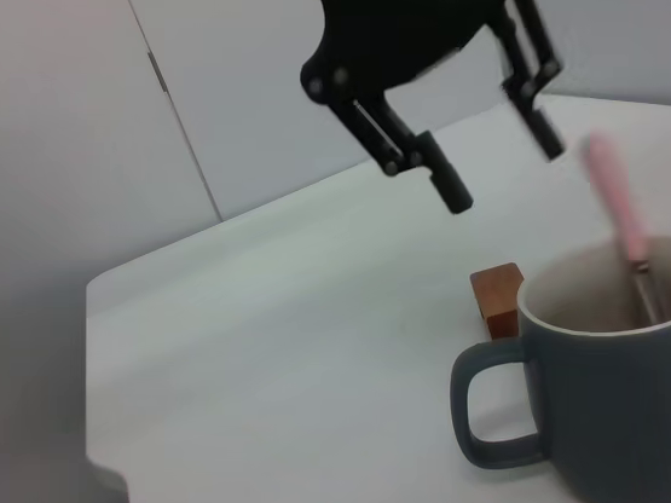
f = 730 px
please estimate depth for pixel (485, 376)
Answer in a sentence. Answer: Measured from the camera, pixel (485, 376) is 41.6 cm away.
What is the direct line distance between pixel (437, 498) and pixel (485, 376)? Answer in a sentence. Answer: In the real scene, pixel (437, 498) and pixel (485, 376) are separated by 9.2 cm, point to point.
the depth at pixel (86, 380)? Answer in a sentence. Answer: Relative to the camera, pixel (86, 380) sits at a depth of 58.2 cm.
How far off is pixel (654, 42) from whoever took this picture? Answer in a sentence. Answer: The distance between the camera and pixel (654, 42) comes out to 72.5 cm.
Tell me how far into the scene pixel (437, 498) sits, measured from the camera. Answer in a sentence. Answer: Looking through the camera, pixel (437, 498) is about 34.4 cm away.
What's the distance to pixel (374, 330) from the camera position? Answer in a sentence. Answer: The z-distance from the camera to pixel (374, 330) is 50.6 cm.
